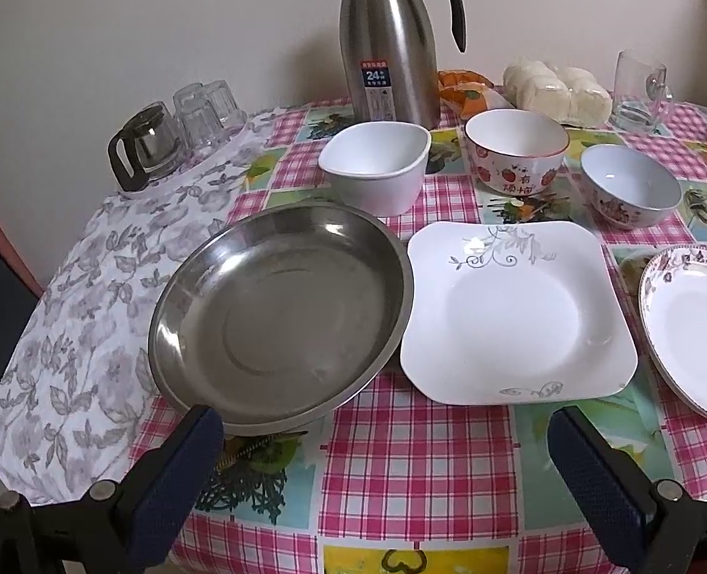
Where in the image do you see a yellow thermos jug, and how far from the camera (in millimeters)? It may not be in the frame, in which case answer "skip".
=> skip
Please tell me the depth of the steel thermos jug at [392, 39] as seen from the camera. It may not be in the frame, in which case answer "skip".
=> Somewhere near 406 mm.
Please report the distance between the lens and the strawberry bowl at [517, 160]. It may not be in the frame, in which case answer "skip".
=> That's 329 mm.
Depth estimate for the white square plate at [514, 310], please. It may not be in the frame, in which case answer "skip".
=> 284 mm.
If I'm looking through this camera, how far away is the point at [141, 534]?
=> Somewhere near 60 mm.
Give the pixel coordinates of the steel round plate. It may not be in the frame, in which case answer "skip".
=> [279, 316]
